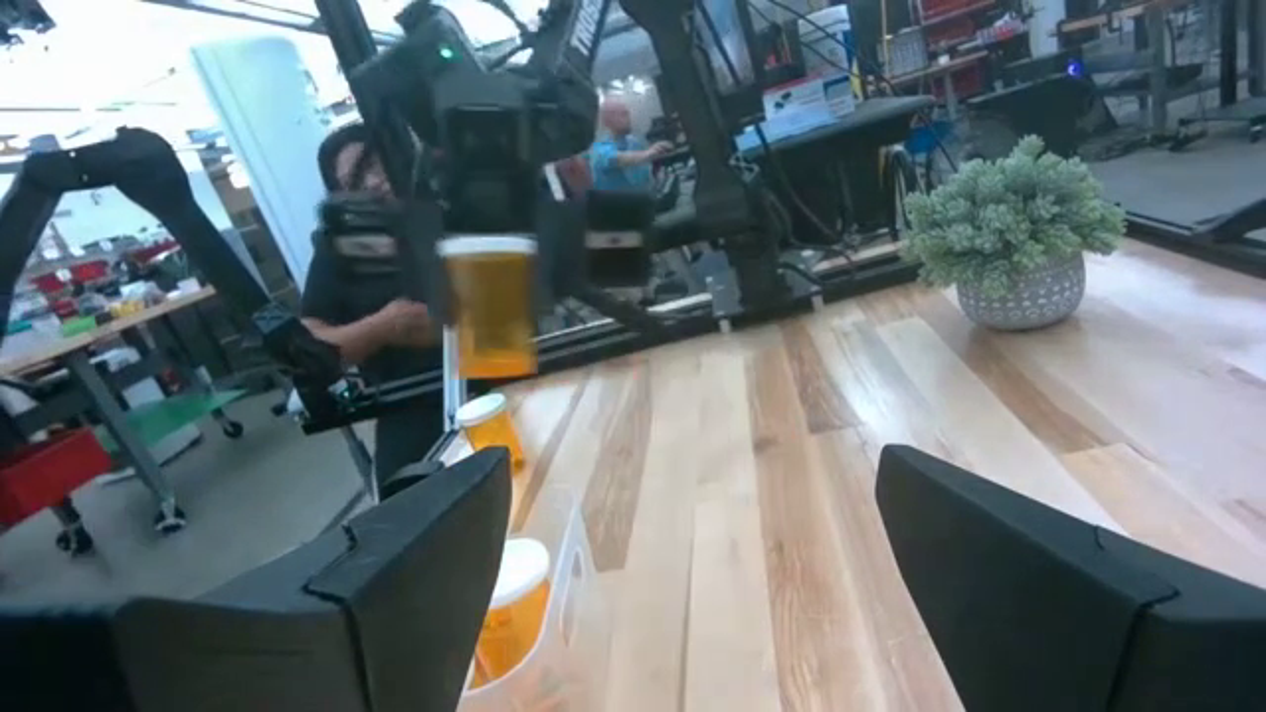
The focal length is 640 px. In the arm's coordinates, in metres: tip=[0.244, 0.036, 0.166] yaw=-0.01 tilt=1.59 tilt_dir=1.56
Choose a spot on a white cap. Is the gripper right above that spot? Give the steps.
White cap: pixel (525, 554)
Where the gripper would land: below the image
Gap right in the image ≈ -0.100 m
Gap up in the image ≈ 0.166 m
Image right, in the arm's axes = (cos(yaw), sin(yaw)) = (cos(-0.01), sin(-0.01)) = (1.000, -0.010)
Image up, in the arm's axes = (-sin(yaw), cos(yaw)) = (0.010, 1.000)
Move = gap right × image right + gap up × image up = -0.100 × (1.000, -0.010) + 0.166 × (0.010, 1.000) = (-0.098, 0.167) m
Target = tip + move = (0.244, 0.036) + (-0.098, 0.167) = (0.146, 0.203) m
Length of the move = √((-0.098)² + 0.167²) = 0.194 m
Lined up (within 0.02 m)? 0.194 ≥ 0.02, so no
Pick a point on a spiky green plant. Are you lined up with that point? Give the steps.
Spiky green plant: pixel (1017, 214)
Where the gripper would land: below the image
Gap right in the image ≈ 0.248 m
Gap up in the image ≈ 0.365 m
Image right, in the arm's axes = (cos(yaw), sin(yaw)) = (cos(-0.01), sin(-0.01)) = (1.000, -0.010)
Image up, in the arm's axes = (-sin(yaw), cos(yaw)) = (0.010, 1.000)
Move = gap right × image right + gap up × image up = 0.248 × (1.000, -0.010) + 0.365 × (0.010, 1.000) = (0.252, 0.363) m
Target = tip + move = (0.244, 0.036) + (0.252, 0.363) = (0.496, 0.399) m
Length of the move = √(0.252² + 0.363²) = 0.442 m
Lined up (within 0.02 m)? 0.442 ≥ 0.02, so no
